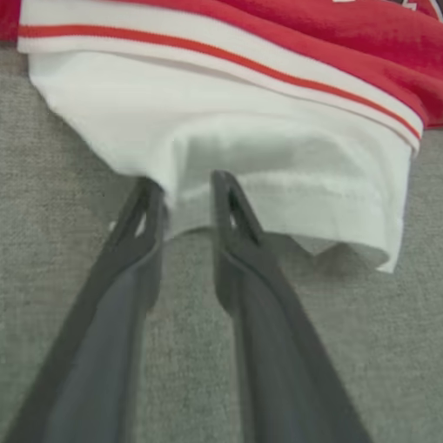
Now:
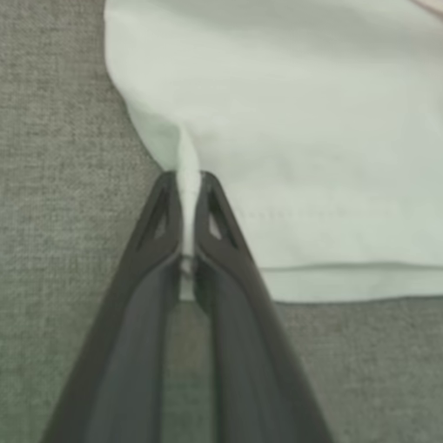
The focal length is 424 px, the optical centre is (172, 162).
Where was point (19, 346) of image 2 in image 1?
out of view
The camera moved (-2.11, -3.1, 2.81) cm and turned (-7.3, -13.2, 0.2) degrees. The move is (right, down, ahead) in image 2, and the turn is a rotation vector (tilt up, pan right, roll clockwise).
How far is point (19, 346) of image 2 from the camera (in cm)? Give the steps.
Match in image 1: out of view, so can't triangulate
Estimated depth ≈ 8.5 cm
